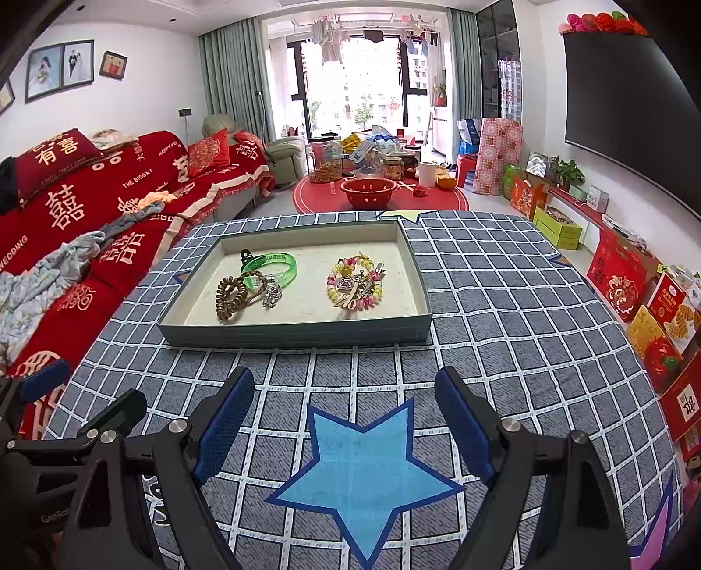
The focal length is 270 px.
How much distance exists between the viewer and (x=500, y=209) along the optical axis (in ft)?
6.289

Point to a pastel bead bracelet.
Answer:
(355,285)

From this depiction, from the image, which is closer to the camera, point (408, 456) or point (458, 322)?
point (408, 456)

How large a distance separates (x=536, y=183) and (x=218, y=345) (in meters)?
2.505

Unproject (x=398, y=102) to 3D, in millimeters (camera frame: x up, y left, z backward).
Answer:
(3344, -948, -3622)

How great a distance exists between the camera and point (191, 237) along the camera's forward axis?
0.512m

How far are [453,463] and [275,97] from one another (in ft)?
13.251

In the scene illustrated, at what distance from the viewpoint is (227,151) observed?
71.96 inches

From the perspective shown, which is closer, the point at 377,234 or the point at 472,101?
the point at 377,234

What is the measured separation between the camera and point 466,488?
5.60 inches

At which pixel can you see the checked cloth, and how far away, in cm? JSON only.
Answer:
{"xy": [504, 280], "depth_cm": 31.6}

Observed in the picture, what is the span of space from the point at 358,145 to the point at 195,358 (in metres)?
1.487

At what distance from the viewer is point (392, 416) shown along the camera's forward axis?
19.7 cm

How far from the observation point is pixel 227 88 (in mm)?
2351

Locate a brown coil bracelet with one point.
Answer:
(230, 296)

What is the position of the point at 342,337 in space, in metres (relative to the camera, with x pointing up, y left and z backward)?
(-0.035, 0.001, -0.248)

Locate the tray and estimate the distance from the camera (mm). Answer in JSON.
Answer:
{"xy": [293, 333], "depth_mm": 245}

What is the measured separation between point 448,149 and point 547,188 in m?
1.875

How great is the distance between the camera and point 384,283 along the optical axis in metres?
0.328

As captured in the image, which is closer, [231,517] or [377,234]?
[231,517]

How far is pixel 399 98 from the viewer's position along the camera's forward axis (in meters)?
3.564
